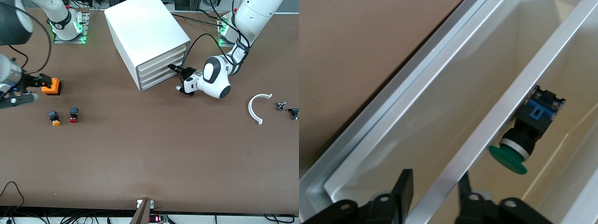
<question>Is it a move to the right to line the TCP up with the drawer @ <533, 77>?</question>
<answer>yep</answer>
<question>How big is the sideways gap from the hand to the button @ <525, 138>, and which way? A rough figure will do. Tell me briefly.</question>
<answer>Roughly 7 centimeters right for the button @ <525, 138>.</answer>
<question>How far should the fingers shift up or down, in the wrist frame, to be in line with the button @ <525, 138>? A rough figure will do. Answer in a sentence.</question>
<answer>Moving 3 centimeters up aligns it.</answer>
